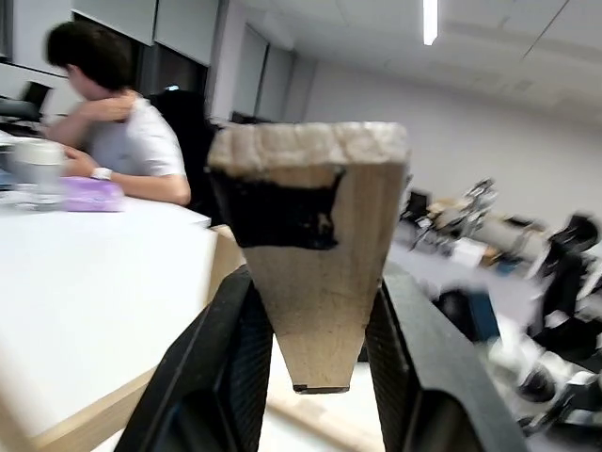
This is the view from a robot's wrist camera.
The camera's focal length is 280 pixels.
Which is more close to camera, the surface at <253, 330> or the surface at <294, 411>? The surface at <253, 330>.
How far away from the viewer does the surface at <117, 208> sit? 0.749 metres.
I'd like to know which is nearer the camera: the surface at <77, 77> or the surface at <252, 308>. The surface at <252, 308>.
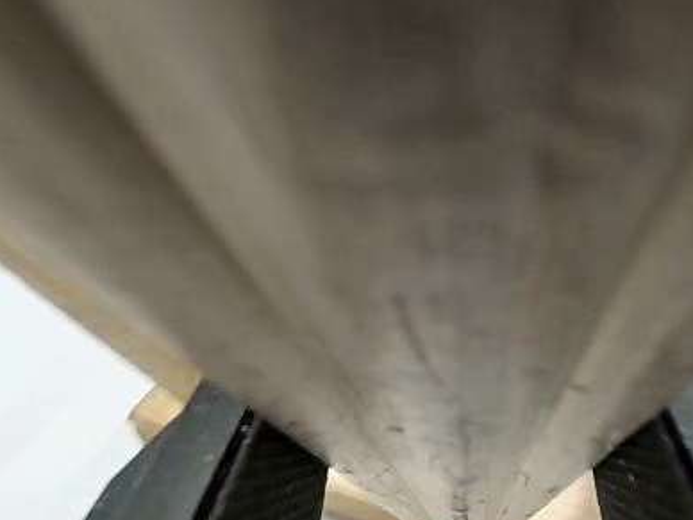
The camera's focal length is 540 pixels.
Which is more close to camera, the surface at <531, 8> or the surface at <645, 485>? The surface at <531, 8>.
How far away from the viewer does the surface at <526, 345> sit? 0.052 metres.
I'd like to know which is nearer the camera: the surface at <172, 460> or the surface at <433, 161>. The surface at <433, 161>.
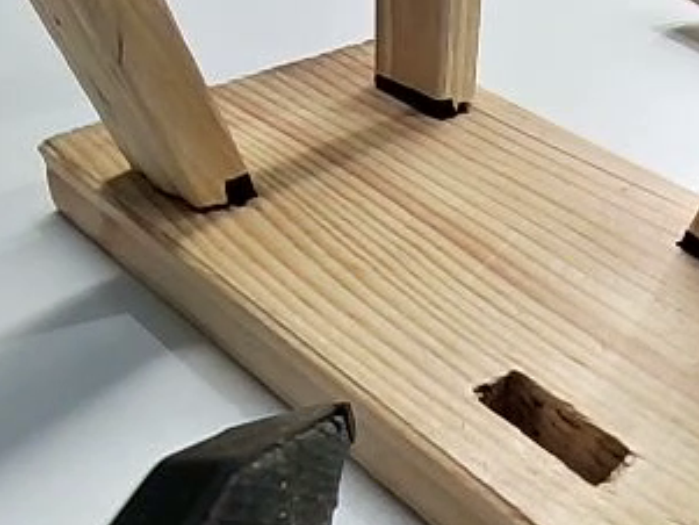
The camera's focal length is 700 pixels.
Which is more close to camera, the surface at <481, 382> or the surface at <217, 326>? The surface at <481, 382>.
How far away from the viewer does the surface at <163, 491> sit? 0.071 metres.
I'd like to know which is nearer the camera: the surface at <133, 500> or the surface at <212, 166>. The surface at <133, 500>.
